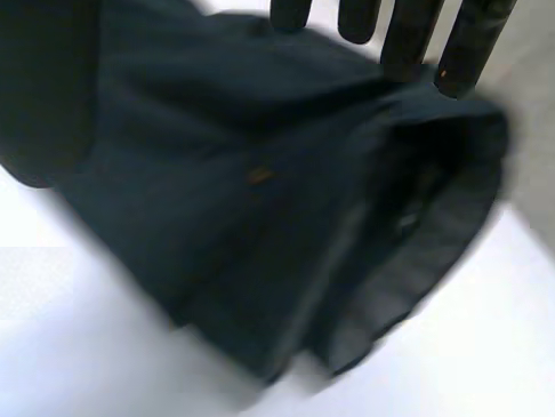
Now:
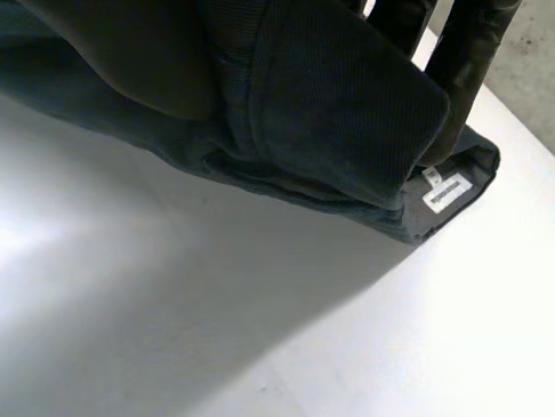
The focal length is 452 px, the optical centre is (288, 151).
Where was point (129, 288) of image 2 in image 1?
out of view
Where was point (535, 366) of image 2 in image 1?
out of view
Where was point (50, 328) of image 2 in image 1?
out of view
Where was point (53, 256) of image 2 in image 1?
[143, 407]
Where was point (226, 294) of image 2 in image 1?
out of view
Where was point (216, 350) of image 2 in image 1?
out of view
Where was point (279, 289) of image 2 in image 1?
out of view
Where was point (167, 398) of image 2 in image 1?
out of view
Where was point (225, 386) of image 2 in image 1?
out of view
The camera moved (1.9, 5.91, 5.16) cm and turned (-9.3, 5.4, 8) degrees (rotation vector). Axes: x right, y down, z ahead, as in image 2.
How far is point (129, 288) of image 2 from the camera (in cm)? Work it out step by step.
Same point in image 1: out of view, so can't triangulate
Estimated depth ≈ 19.4 cm
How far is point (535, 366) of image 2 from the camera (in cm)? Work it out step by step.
Same point in image 1: out of view, so can't triangulate
Estimated depth ≈ 30.0 cm
